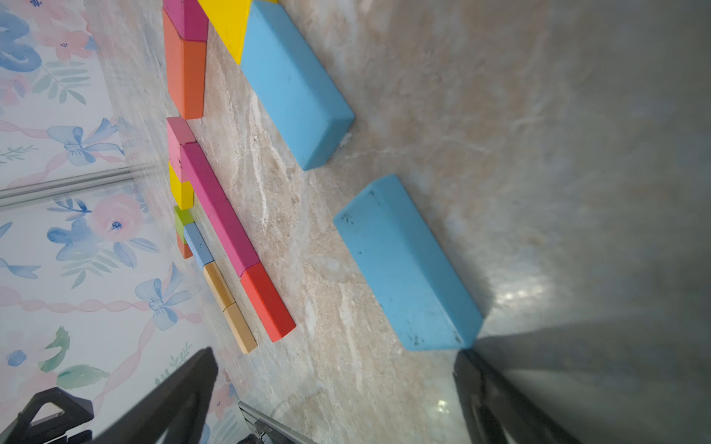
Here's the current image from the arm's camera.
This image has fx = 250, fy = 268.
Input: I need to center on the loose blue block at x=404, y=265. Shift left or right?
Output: right
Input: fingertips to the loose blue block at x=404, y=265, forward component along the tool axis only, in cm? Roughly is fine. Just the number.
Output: 1
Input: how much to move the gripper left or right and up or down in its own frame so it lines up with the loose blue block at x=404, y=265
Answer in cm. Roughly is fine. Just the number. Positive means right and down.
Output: (2, -4)
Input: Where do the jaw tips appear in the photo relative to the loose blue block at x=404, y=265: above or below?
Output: below
